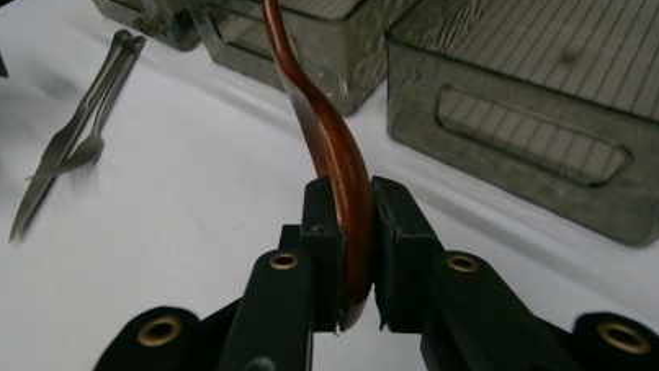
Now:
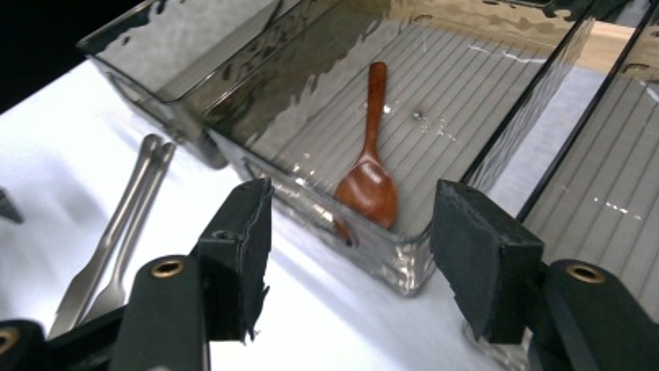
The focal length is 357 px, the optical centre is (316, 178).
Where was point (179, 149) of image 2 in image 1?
[148, 40]
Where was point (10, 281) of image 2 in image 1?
out of view
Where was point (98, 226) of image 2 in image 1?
[76, 97]
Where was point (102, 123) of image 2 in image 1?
[73, 26]
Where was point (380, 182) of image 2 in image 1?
hidden
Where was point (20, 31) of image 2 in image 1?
out of view
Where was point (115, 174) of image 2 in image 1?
[89, 61]
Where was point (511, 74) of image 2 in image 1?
out of view
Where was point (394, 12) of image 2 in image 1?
out of view
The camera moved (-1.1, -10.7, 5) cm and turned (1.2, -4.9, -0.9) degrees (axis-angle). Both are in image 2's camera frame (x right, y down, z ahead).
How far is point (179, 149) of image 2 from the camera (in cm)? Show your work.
In image 1: (148, 40)
Lens distortion: small
Without the rotation = (148, 40) rotated by (-1.2, 4.9, 0.9) degrees = (187, 51)
Disparity in y = 51 - 149 = -98 px
Pixels from centre = 51 - 178 = -127 px
Depth = (focal length × move down - pixels from centre × move ahead) / disparity = (357 × (-10.7) - (-127) × 5) / (-98) = (-3819.9 - (-635)) / (-98) = -3184.9 / (-98) = 32.5 cm
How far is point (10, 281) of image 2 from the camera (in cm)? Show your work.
In image 1: out of view, so can't triangulate
Depth by eye ≈ 27.2 cm
